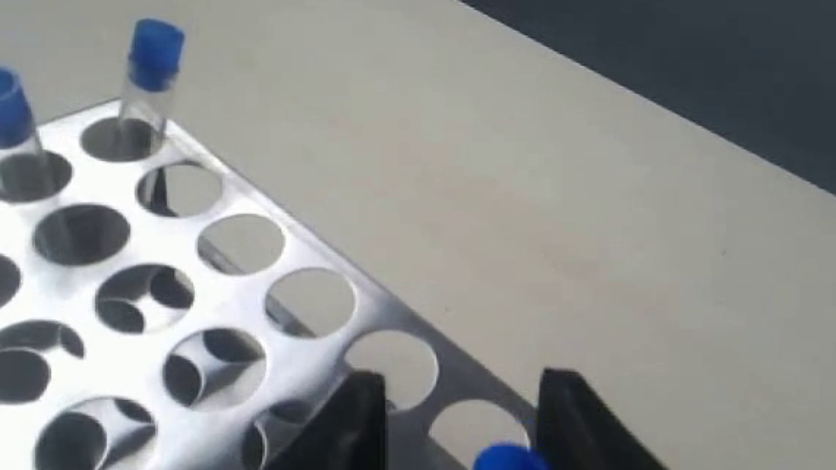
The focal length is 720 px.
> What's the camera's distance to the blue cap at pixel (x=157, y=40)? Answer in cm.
I'd say 18 cm.
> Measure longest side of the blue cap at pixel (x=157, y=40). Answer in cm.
It's 2 cm long.
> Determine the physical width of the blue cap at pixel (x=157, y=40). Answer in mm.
Looks like 12 mm.
